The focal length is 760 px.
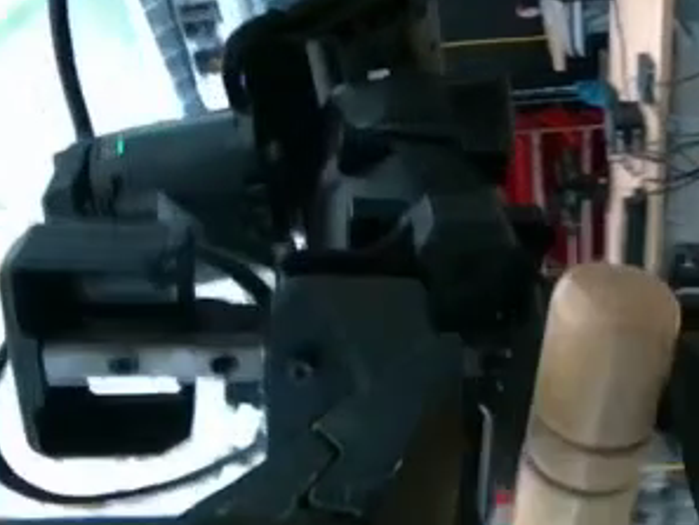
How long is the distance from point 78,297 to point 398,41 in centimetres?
15.5

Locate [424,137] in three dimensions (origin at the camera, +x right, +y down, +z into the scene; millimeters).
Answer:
(21, -35, 211)

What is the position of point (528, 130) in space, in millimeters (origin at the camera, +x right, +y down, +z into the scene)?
(1158, -856, 4808)

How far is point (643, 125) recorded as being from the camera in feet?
6.668

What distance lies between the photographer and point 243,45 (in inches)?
10.51

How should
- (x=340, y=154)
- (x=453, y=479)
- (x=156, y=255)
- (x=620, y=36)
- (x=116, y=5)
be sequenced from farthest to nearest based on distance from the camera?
(x=116, y=5), (x=620, y=36), (x=340, y=154), (x=156, y=255), (x=453, y=479)

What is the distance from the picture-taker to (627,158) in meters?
2.207

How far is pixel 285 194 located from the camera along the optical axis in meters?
0.254

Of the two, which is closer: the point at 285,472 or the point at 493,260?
the point at 285,472

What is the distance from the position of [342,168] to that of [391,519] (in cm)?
15.5

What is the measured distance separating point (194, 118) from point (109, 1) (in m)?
4.610

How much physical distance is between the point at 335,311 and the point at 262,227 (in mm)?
106

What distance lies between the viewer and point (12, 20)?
3.927m

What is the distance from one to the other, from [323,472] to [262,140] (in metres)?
0.195

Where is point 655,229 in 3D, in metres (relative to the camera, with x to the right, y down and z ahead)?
(0.899, -0.097, 2.128)

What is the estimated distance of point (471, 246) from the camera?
0.173 metres

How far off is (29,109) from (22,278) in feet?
13.529

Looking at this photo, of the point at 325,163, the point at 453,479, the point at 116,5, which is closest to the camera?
the point at 453,479

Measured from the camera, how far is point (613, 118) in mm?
2118

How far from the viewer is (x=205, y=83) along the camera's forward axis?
505.6 centimetres

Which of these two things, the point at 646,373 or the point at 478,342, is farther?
the point at 478,342

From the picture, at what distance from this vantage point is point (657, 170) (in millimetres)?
2004

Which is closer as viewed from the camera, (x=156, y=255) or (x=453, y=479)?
(x=453, y=479)
